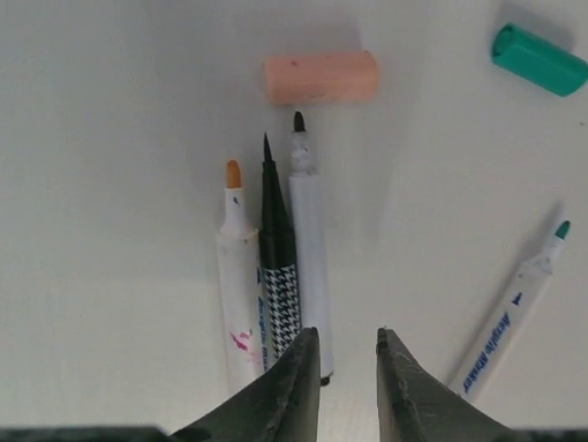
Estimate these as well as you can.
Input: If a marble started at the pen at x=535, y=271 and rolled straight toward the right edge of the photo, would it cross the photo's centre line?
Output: No.
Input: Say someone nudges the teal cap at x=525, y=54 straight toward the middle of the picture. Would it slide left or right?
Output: Left.
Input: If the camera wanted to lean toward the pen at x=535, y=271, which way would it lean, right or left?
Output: Right.
